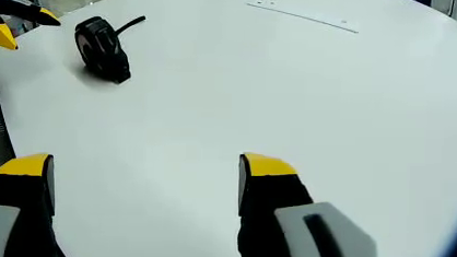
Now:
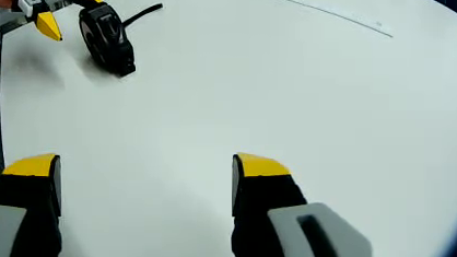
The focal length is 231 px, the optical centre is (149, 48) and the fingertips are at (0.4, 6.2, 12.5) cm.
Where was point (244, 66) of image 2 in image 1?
[226, 67]
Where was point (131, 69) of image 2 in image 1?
[127, 76]
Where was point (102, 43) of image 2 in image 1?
[100, 53]
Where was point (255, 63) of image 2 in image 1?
[236, 65]
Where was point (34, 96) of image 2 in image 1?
[38, 105]
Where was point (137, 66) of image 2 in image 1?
[131, 73]
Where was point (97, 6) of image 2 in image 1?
[93, 20]
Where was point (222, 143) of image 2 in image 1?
[215, 145]
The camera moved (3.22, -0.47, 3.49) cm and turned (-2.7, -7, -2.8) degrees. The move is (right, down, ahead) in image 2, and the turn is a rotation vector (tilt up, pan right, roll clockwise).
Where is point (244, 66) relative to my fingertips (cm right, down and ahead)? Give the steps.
Match in image 1: (226, 67)
Lens distortion: too large to triangulate
Estimated depth ~ 27.6 cm
Right of the camera ~ 12.1 cm
Down from the camera ~ 2.3 cm
From the fingertips = (right, down, depth) - fingertips = (12.1, 2.3, 27.6) - (0.4, 6.2, 12.5) = (11.7, -3.9, 15.1) cm
Between the fingers? no
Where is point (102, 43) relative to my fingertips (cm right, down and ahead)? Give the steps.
Match in image 1: (100, 53)
Lens distortion: small
Corrected for the turn = (100, 53) rotated by (2.7, 7, 2.8) degrees = (129, 40)
Shift in x = 129 - 102 = 27 px
Pixels from centre = 129 - 149 = -20 px
Depth = (focal length * move right - pixels from centre * move ahead) / shift = (231 * 3.22 - (-20) * 3.49) / 27 = (743.82 - (-69.8)) / 27 = 813.62 / 27 = 30.1 cm
Right of the camera = (x - centre x) * depth / focal length = (102 - 149) * 30.1 / 231 = -6.1 cm
Down from the camera = (y - centre y) * depth / focal length = (43 - 48) * 30.1 / 231 = -0.7 cm
From the fingertips = (right, down, depth) - fingertips = (-6.1, -0.7, 30.1) - (0.4, 6.2, 12.5) = (-6.5, -6.9, 17.6) cm
Between the fingers? no
